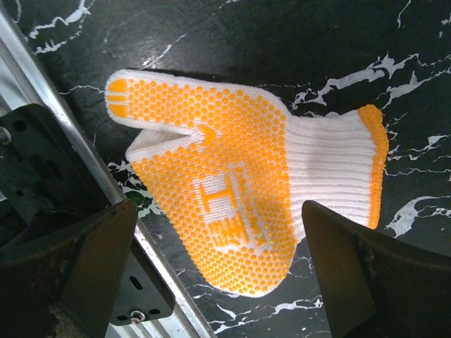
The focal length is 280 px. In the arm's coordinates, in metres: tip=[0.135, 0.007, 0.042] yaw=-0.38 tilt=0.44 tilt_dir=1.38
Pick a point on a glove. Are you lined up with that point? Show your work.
Glove: at (230, 165)
Where the gripper would land: (219, 204)
Gap right in the picture: about 0.005 m
Gap up in the picture: about 0.018 m
Picture right, in the arm's axes = (cos(yaw), sin(yaw)) = (cos(-0.38), sin(-0.38)) = (0.929, -0.371)
Picture up, in the arm's axes = (-sin(yaw), cos(yaw)) = (0.371, 0.929)
Move = gap right * picture right + gap up * picture up = 0.005 * (0.929, -0.371) + 0.018 * (0.371, 0.929) = (0.011, 0.015) m
New position = tip + move = (0.135, 0.007) + (0.011, 0.015) = (0.146, 0.022) m
Length of the move = sqrt(0.011^2 + 0.015^2) = 0.019 m
Lined up (within 0.02 m)? 0.019 < 0.02, so yes
